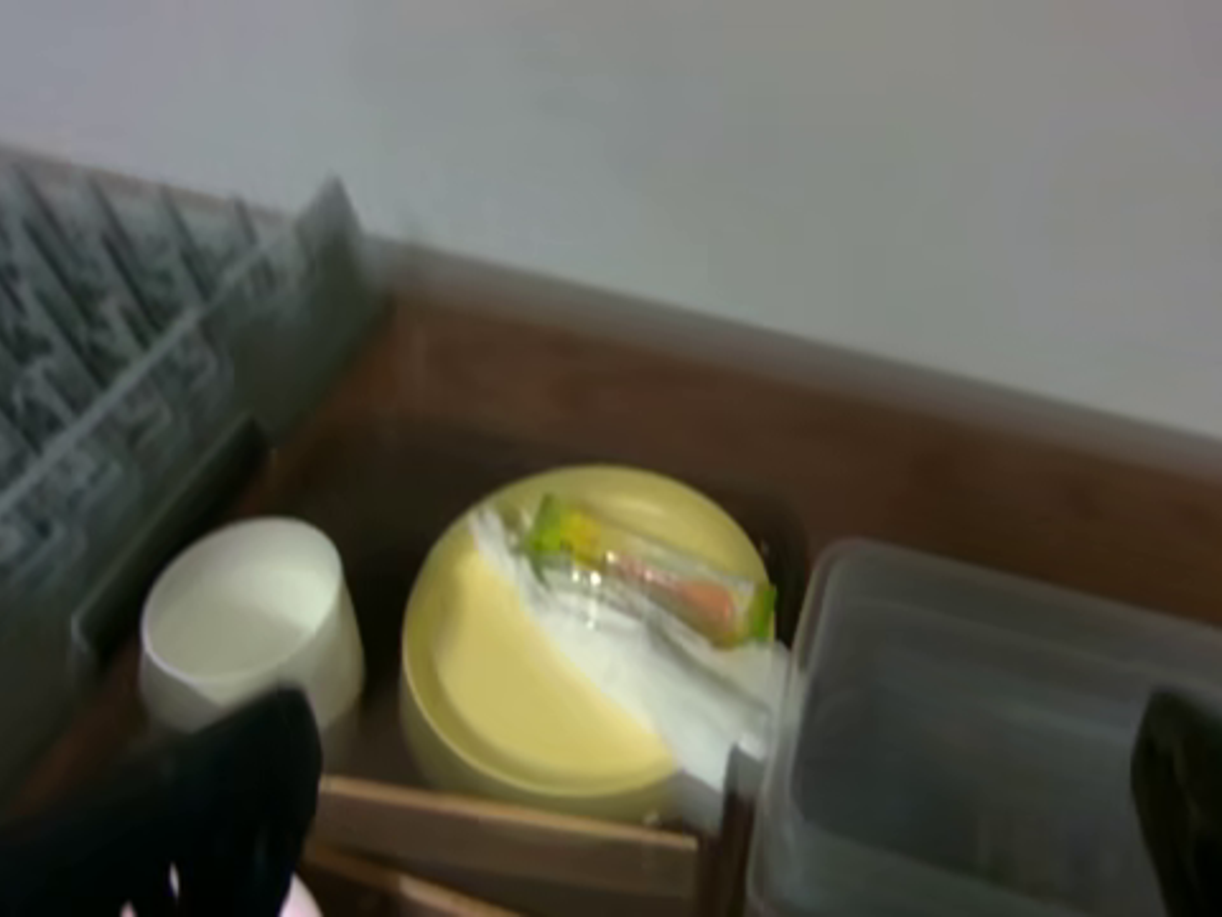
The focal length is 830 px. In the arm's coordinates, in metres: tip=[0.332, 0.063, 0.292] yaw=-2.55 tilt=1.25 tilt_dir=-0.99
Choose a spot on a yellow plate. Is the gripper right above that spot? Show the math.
Yellow plate: pixel (515, 727)
Going straight down, the gripper lands: below the image
Error right in the image ≈ -0.091 m
Error up in the image ≈ 0.159 m
Image right, in the arm's axes = (cos(yaw), sin(yaw)) = (cos(-2.55), sin(-2.55)) = (-0.830, -0.558)
Image up, in the arm's axes = (-sin(yaw), cos(yaw)) = (0.558, -0.830)
Move = error right × image right + error up × image up = -0.091 × (-0.830, -0.558) + 0.159 × (0.558, -0.830) = (0.164, -0.081) m
Target = tip + move = (0.332, 0.063) + (0.164, -0.081) = (0.496, -0.018) m
Distance to move = √(0.164² + (-0.081)²) = 0.183 m
Lined up (within 0.02 m)? 0.183 ≥ 0.02, so no
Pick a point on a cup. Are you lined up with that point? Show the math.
Cup: pixel (250, 615)
Going straight down, the gripper lands: below the image
Error right in the image ≈ -0.200 m
Error up in the image ≈ 0.169 m
Image right, in the arm's axes = (cos(yaw), sin(yaw)) = (cos(-2.55), sin(-2.55)) = (-0.830, -0.558)
Image up, in the arm's axes = (-sin(yaw), cos(yaw)) = (0.558, -0.830)
Move = error right × image right + error up × image up = -0.200 × (-0.830, -0.558) + 0.169 × (0.558, -0.830) = (0.260, -0.029) m
Target = tip + move = (0.332, 0.063) + (0.260, -0.029) = (0.592, 0.034) m
Distance to move = √(0.260² + (-0.029)²) = 0.262 m
Lined up (within 0.02 m)? 0.262 ≥ 0.02, so no
